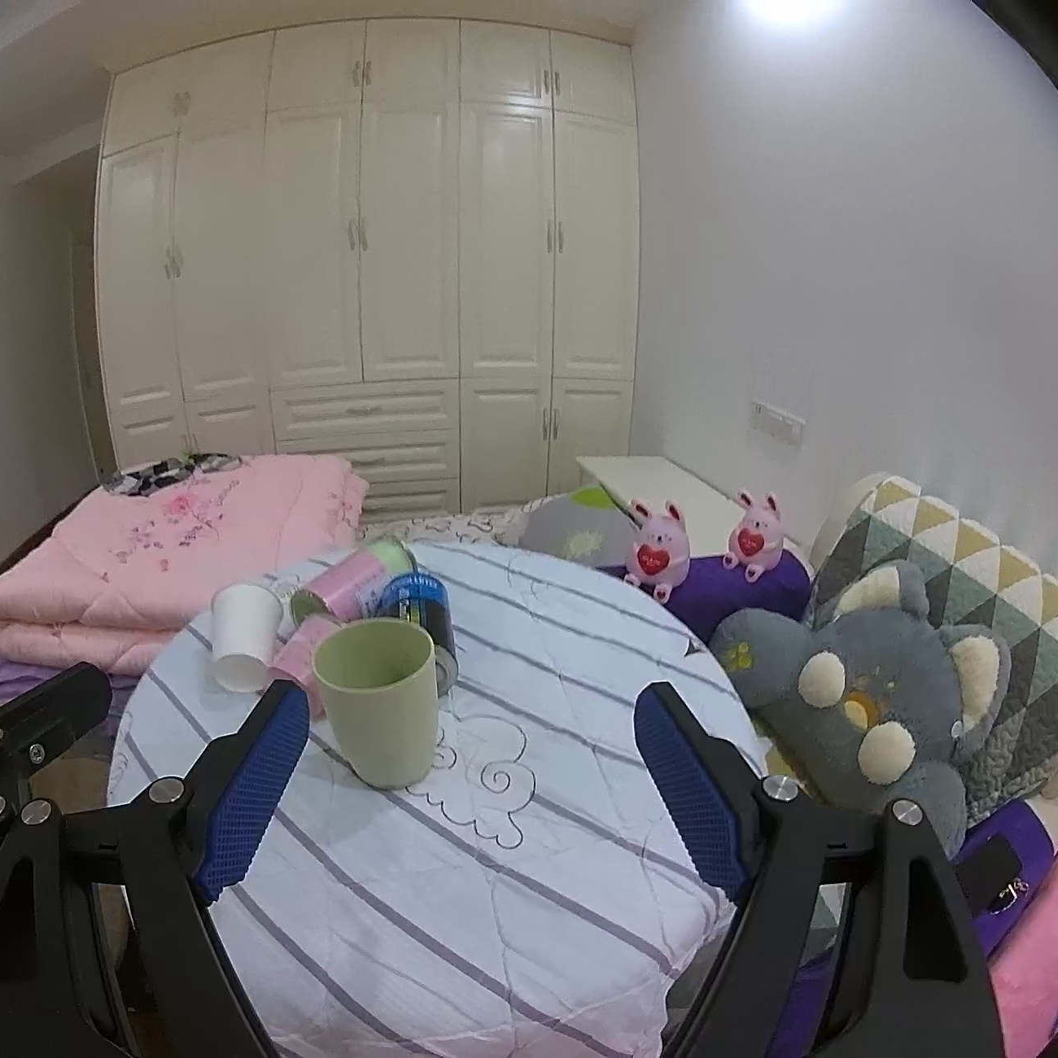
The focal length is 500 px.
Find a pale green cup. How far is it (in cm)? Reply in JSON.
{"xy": [376, 674], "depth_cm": 35.2}
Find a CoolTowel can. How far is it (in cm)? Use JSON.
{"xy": [417, 596], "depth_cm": 43.8}
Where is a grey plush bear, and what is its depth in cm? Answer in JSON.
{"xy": [877, 699], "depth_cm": 54.1}
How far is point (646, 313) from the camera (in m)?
1.867
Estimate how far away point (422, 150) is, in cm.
150.8
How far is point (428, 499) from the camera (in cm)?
218.3
